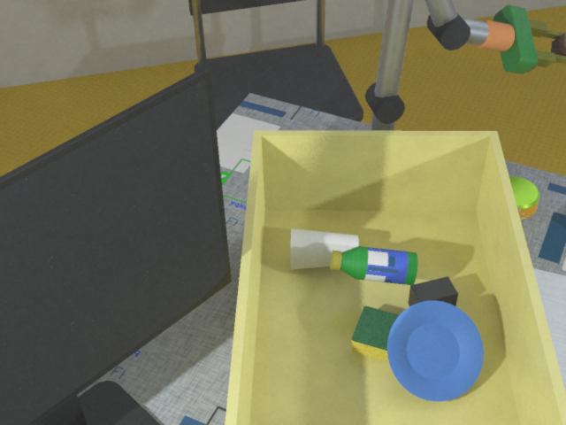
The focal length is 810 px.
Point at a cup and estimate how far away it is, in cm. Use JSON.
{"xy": [317, 247], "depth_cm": 129.1}
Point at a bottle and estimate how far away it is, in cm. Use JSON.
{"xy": [377, 265], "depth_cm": 121.4}
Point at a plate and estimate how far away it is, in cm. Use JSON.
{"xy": [435, 351], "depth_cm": 115.9}
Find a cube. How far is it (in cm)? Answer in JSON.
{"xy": [559, 45], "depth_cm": 147.5}
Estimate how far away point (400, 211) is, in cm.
143.0
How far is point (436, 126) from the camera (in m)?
2.997
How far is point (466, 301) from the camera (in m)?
1.275
